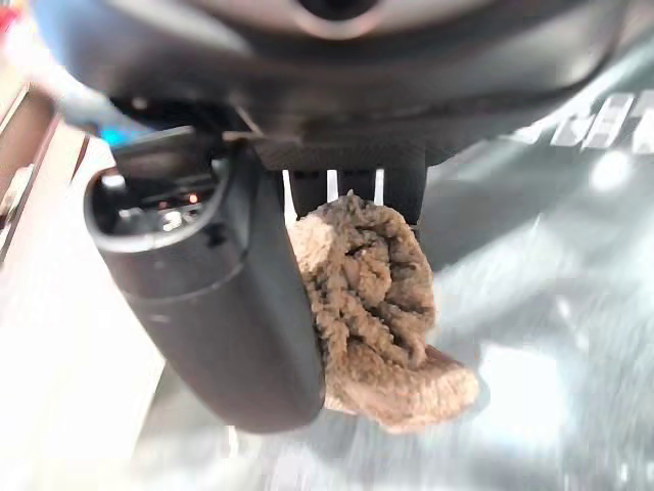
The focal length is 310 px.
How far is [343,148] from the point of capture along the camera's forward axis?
0.238 ft

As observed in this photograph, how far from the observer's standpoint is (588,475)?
98mm

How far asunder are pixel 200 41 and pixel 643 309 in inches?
6.10

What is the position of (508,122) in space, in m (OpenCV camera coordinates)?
(0.032, -0.023, 0.055)

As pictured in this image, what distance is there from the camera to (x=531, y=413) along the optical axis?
0.11m

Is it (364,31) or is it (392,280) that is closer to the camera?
(364,31)

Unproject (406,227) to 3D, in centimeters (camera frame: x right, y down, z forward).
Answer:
(2.5, -0.8, 9.7)

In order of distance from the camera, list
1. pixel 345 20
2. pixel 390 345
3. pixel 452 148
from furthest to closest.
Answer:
pixel 390 345 > pixel 452 148 > pixel 345 20

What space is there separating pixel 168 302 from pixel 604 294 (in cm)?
14.7

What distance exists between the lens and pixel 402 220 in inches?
3.82

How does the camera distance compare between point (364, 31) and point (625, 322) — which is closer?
point (364, 31)

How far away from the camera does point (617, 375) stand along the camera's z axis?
10.4 cm

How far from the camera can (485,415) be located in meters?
0.12

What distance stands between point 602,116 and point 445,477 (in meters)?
0.17

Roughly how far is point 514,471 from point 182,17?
156mm

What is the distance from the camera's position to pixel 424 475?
0.12 metres

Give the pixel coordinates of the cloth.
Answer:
[373, 306]

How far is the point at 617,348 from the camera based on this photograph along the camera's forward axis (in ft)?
0.35
